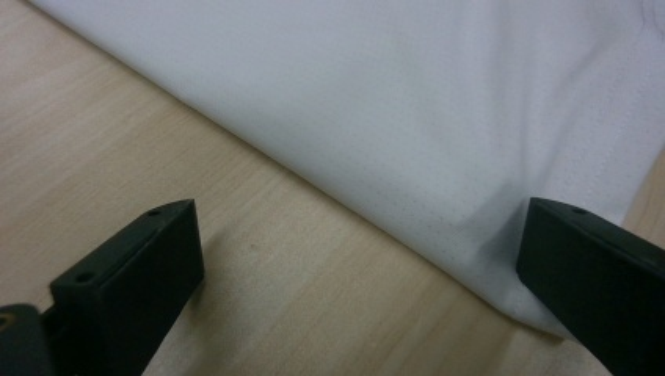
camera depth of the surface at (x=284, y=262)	10 centimeters
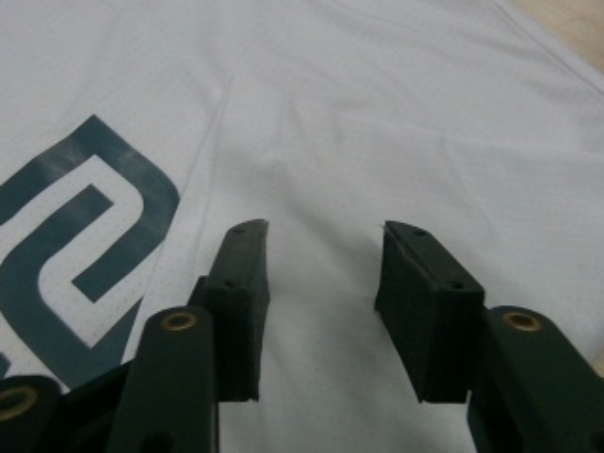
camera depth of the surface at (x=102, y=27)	15 centimeters
